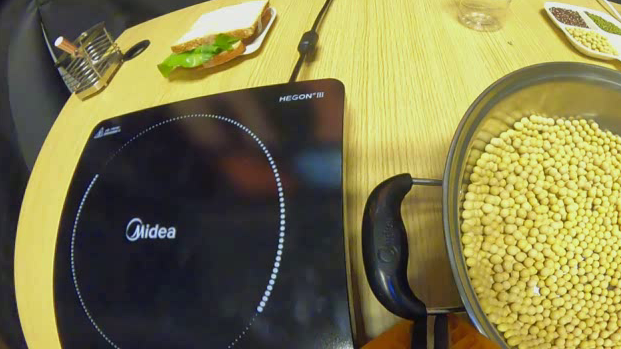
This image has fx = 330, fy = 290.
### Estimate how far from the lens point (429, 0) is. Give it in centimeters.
Somewhere near 37.2 cm.

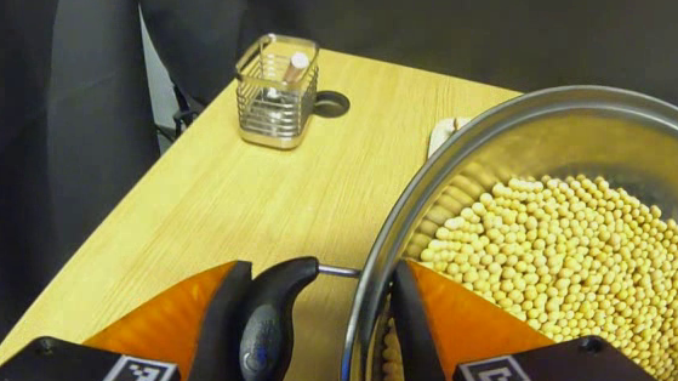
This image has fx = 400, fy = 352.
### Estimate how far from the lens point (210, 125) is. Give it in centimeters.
Somewhere near 43.5 cm.

